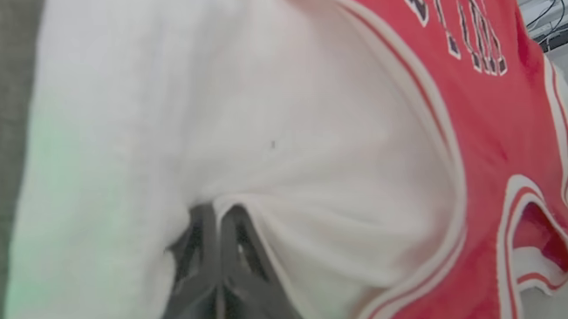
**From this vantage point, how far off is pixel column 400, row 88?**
Roughly 150 mm from the viewpoint.

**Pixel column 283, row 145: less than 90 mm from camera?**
no

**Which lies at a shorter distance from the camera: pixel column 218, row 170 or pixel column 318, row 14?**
Closer: pixel column 218, row 170

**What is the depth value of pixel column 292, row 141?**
I'd say 119 mm.

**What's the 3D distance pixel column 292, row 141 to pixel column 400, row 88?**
51 mm

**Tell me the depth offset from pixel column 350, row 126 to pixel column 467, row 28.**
Just about 117 mm.

